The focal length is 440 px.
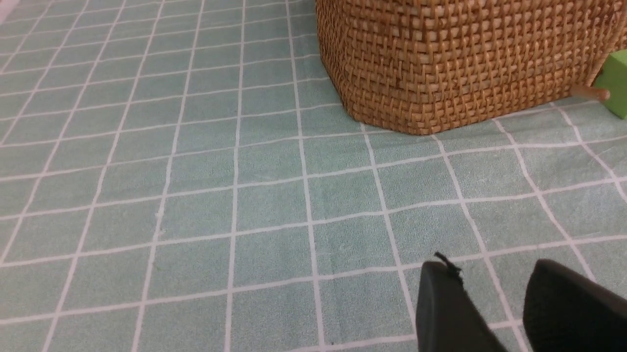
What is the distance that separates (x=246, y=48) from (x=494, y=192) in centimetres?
27.1

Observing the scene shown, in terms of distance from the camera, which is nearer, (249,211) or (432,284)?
(432,284)

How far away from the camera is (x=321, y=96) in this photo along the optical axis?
0.364 metres

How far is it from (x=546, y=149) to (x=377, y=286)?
0.158m

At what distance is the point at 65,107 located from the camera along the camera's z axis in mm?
382

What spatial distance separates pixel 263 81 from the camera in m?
0.387

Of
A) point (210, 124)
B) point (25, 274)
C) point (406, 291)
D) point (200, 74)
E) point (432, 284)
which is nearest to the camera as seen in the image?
point (432, 284)

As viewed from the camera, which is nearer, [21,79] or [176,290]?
[176,290]

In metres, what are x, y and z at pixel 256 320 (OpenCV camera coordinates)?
(-0.031, 0.073, 0.232)

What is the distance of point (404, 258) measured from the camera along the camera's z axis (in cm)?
25.0

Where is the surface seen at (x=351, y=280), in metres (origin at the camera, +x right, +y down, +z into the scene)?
(0.020, 0.055, 0.244)

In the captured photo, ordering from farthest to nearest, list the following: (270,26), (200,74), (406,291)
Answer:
(270,26), (200,74), (406,291)

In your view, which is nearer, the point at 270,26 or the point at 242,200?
the point at 242,200

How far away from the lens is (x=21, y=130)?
0.364 meters

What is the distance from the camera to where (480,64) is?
0.289m

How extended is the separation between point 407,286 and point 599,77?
221 millimetres

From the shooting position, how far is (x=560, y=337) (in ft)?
0.336

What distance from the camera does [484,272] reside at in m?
0.241

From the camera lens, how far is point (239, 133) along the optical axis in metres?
0.339

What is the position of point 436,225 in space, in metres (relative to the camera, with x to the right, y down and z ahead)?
(0.072, 0.026, 0.265)

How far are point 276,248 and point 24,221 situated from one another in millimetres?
171

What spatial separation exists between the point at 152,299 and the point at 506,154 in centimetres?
24.1

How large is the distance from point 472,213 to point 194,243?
169 millimetres
